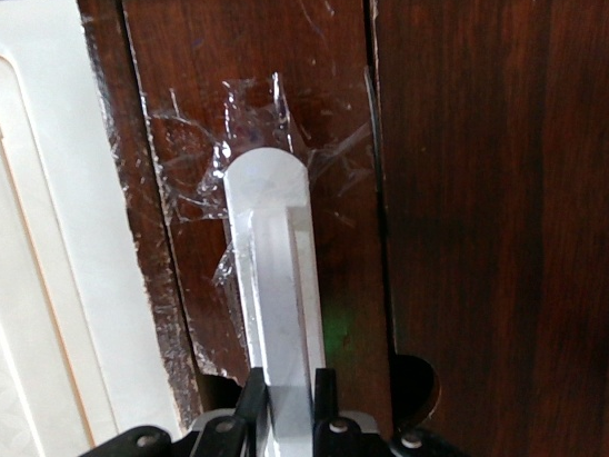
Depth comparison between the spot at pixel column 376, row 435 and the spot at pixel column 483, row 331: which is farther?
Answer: The spot at pixel column 483, row 331.
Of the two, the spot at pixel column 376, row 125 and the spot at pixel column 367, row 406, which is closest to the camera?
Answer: The spot at pixel column 376, row 125.
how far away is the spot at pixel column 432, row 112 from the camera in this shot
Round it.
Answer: 15cm.
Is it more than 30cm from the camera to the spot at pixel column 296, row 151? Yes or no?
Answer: No.
